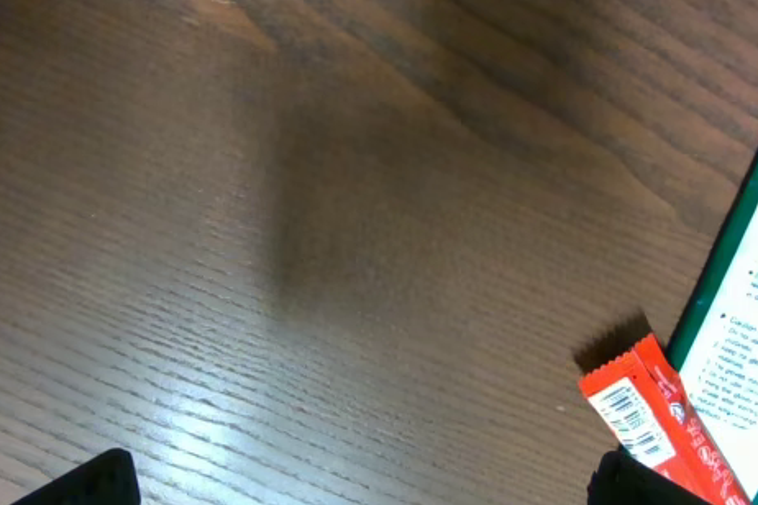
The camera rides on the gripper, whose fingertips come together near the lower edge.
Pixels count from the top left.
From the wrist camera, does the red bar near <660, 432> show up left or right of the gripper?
Right
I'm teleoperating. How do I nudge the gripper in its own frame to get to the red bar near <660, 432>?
10.7 cm right / 5.5 cm down / 7.7 cm forward
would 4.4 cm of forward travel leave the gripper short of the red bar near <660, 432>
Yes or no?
Yes
